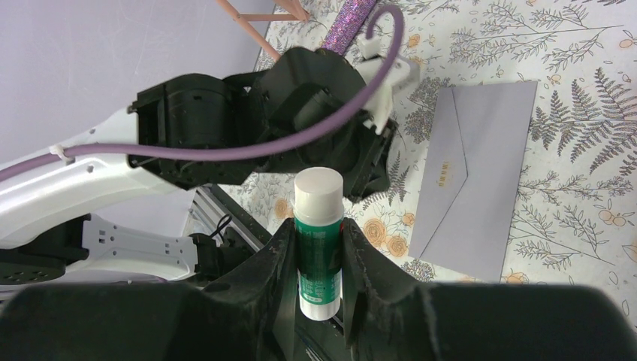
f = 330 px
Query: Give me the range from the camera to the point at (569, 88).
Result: 12.7 inches.
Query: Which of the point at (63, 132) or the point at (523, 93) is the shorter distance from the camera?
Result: The point at (523, 93).
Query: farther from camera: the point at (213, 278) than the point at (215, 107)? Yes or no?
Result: Yes.
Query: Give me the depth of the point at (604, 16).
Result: 12.3 inches.
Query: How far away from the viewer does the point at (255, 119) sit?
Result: 10.1 inches.
